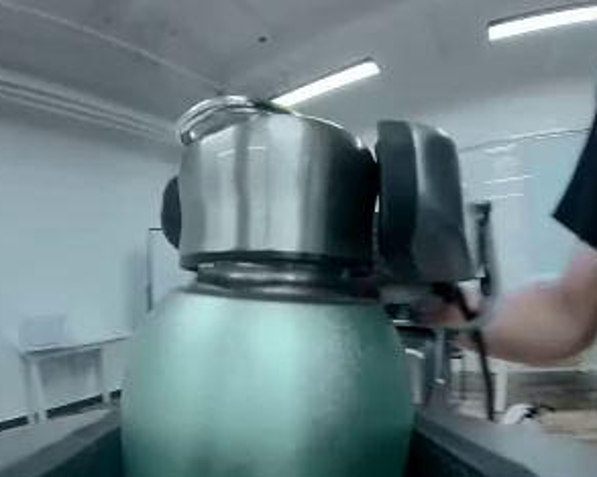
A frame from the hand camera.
The spot at pixel (x=155, y=257) and the spot at pixel (x=3, y=416): which one is nearer to the camera?
the spot at pixel (x=3, y=416)
Range to the spot at pixel (x=324, y=1)? No need to be exact.
roughly 262 cm
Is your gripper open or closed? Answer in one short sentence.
My gripper is open, with its jaws spread apart.
Measure the spot at pixel (x=147, y=196) to the dark green bottle located at (x=263, y=453), straight line. No need to be exact.
roughly 351 cm
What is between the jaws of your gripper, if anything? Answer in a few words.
A rounded, shiny green vessel
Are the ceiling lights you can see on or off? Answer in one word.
On
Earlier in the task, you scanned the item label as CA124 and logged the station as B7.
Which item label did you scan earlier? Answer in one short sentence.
I scanned the item label CA124.
Find which of the spot at pixel (x=121, y=204) and the dark green bottle located at (x=263, y=453) lies farther from the camera.
the spot at pixel (x=121, y=204)
